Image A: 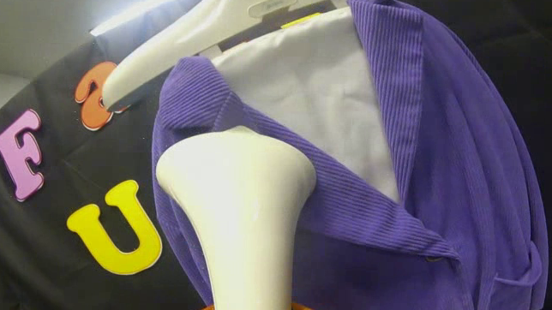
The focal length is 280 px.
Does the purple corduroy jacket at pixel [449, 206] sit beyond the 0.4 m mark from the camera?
No.

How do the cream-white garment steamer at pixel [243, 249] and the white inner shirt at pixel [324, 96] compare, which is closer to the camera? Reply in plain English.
In the comparison between the cream-white garment steamer at pixel [243, 249] and the white inner shirt at pixel [324, 96], the closer to the camera is the cream-white garment steamer.

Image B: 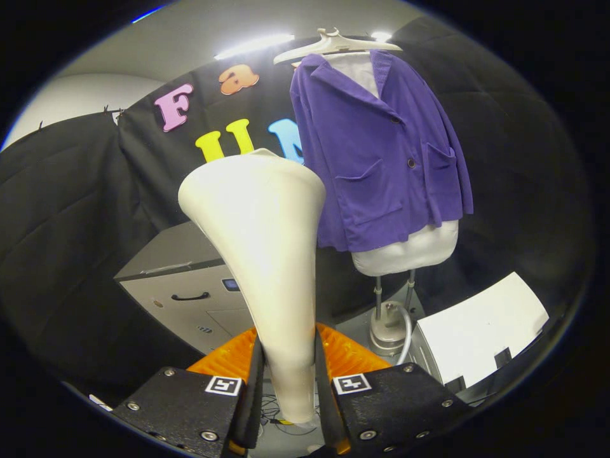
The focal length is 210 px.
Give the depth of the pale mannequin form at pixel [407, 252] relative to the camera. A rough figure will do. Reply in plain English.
The range from the camera to the pale mannequin form at pixel [407, 252] is 0.53 m.

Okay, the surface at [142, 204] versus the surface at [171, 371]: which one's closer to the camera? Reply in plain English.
Between the surface at [142, 204] and the surface at [171, 371], the one more in the foreground is the surface at [171, 371].

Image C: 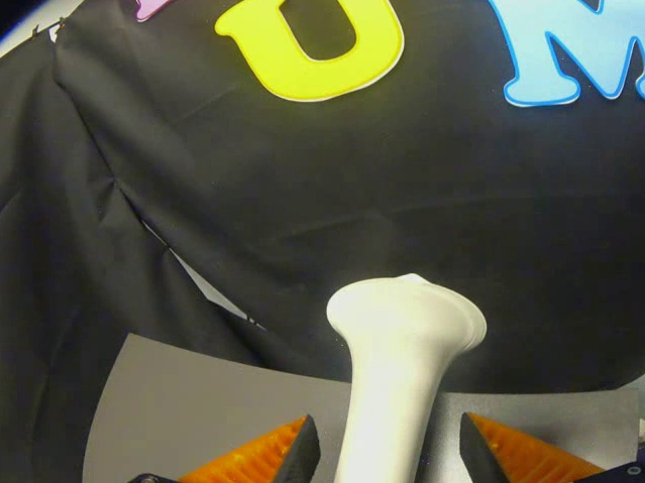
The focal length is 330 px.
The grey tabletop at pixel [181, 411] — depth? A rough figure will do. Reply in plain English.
The grey tabletop at pixel [181, 411] is at a depth of 0.25 m.

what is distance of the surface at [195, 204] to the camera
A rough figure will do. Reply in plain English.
The camera sees the surface at [195, 204] at a depth of 0.72 m.

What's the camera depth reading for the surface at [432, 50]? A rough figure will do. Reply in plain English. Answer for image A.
The z-distance from the camera to the surface at [432, 50] is 0.22 m.

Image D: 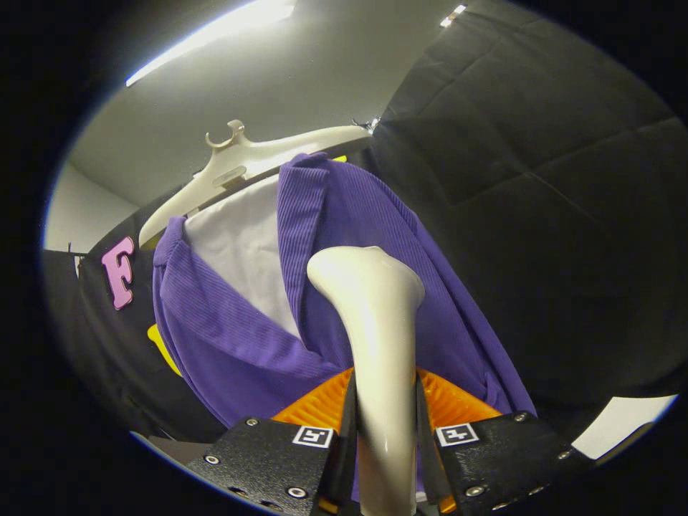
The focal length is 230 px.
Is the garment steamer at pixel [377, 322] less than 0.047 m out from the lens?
No.

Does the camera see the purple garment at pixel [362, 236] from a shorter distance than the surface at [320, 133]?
Yes.

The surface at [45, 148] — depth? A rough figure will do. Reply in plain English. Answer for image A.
The surface at [45, 148] sits 0.72 m from the camera.

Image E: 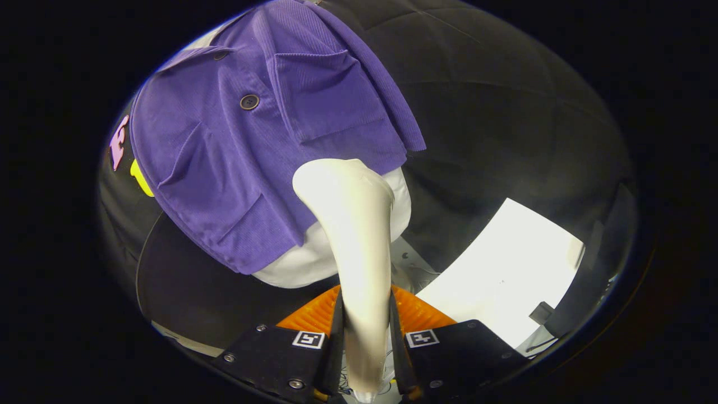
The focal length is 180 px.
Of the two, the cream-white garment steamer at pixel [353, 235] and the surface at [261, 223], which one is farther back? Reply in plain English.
Comparing the cream-white garment steamer at pixel [353, 235] with the surface at [261, 223], the object at greater depth is the surface at [261, 223].

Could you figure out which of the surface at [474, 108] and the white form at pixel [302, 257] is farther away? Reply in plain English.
Of the surface at [474, 108] and the white form at pixel [302, 257], the more remote from the camera is the surface at [474, 108].

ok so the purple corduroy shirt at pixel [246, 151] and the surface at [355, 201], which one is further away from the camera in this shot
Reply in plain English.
Of the purple corduroy shirt at pixel [246, 151] and the surface at [355, 201], the one farther from the camera is the purple corduroy shirt at pixel [246, 151].

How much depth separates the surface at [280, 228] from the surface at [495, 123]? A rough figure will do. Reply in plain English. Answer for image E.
The offset in depth of the surface at [495, 123] relative to the surface at [280, 228] is 0.19 m.

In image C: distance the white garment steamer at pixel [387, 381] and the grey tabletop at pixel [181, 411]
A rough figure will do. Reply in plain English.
The grey tabletop at pixel [181, 411] lies at a distance from the white garment steamer at pixel [387, 381] of about 0.22 m.

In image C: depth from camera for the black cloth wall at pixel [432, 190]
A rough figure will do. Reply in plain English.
The camera depth at the black cloth wall at pixel [432, 190] is 0.51 m.

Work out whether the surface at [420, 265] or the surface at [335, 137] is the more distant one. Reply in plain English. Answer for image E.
Comparing how far the surface at [420, 265] and the surface at [335, 137] are from the camera, the farther is the surface at [420, 265].

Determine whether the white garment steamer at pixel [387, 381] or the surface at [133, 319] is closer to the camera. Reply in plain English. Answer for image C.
Between the white garment steamer at pixel [387, 381] and the surface at [133, 319], the one more in the foreground is the white garment steamer at pixel [387, 381].

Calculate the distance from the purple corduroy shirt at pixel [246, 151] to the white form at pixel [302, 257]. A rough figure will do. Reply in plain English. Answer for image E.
The vector from the purple corduroy shirt at pixel [246, 151] to the white form at pixel [302, 257] has a length of 0.20 m.

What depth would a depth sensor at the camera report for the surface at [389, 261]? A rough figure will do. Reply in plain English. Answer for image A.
Measured from the camera, the surface at [389, 261] is 0.22 m away.

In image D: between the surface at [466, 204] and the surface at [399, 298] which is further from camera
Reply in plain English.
Out of the surface at [466, 204] and the surface at [399, 298], the one further from the camera is the surface at [466, 204].

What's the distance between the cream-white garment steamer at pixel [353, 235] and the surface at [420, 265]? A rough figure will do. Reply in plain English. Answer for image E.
A straight line from the cream-white garment steamer at pixel [353, 235] to the surface at [420, 265] would be 1.16 m long.

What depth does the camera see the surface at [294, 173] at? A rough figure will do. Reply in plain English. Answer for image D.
Along the camera's viewing axis, the surface at [294, 173] is 0.23 m out.

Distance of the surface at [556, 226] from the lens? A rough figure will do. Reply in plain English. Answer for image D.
The distance between the lens and the surface at [556, 226] is 0.41 m.

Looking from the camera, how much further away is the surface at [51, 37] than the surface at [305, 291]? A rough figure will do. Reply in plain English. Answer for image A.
The depth of the surface at [51, 37] exceeds that of the surface at [305, 291] by 1.51 m.

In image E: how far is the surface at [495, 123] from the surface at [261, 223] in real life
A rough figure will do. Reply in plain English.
The real-world distance between the surface at [261, 223] and the surface at [495, 123] is approximately 0.68 m.

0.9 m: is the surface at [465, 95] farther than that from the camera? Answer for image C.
No.

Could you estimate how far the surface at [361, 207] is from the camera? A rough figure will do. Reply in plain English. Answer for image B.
Along the camera's viewing axis, the surface at [361, 207] is 0.50 m out.

